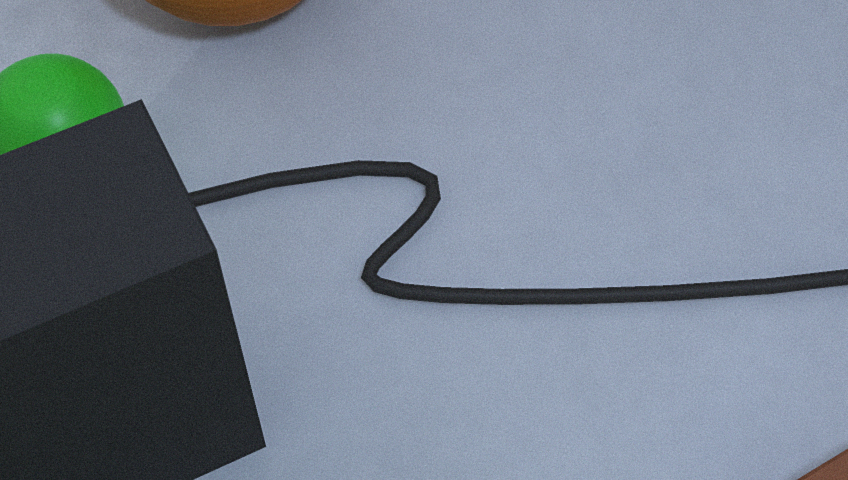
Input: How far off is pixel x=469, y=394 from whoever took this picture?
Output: Approximately 41 centimetres.
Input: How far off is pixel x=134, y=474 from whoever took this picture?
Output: Approximately 39 centimetres.
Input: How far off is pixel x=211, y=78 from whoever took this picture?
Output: Approximately 47 centimetres.
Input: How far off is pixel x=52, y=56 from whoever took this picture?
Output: Approximately 43 centimetres.
